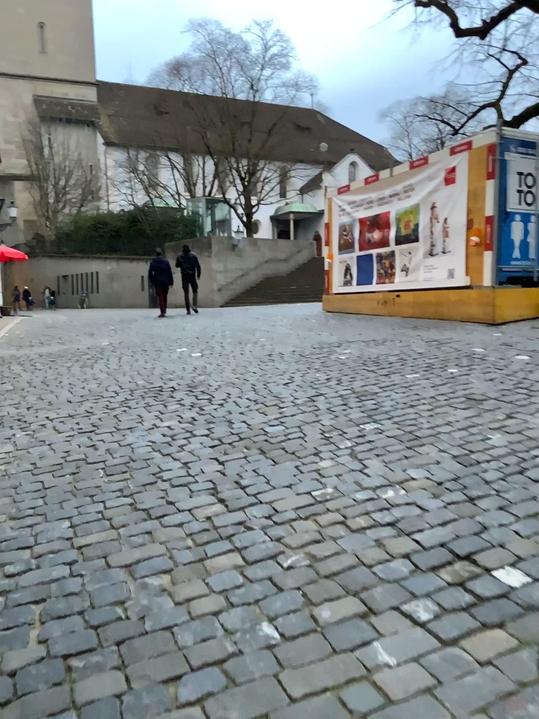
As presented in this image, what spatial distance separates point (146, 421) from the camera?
4.67 metres

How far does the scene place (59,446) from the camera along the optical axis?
416 cm

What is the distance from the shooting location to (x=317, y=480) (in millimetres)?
3330

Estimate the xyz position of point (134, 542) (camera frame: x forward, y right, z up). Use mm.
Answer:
(2695, -603, -860)

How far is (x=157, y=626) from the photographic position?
82.1 inches

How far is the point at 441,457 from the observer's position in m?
3.55

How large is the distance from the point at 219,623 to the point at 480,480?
5.71 ft

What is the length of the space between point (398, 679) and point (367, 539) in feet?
2.85

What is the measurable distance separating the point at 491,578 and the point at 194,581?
1154mm

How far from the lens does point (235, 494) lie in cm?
319

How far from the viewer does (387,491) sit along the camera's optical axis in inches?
123

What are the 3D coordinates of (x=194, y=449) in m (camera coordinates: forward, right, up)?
(3.98, -0.50, -0.65)

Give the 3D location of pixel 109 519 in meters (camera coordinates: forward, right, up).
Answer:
(2.94, -0.78, -0.83)

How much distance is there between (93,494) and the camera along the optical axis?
327 cm

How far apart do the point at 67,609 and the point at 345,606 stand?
1.02m

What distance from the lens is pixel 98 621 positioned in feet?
6.99

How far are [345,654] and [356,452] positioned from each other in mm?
1876
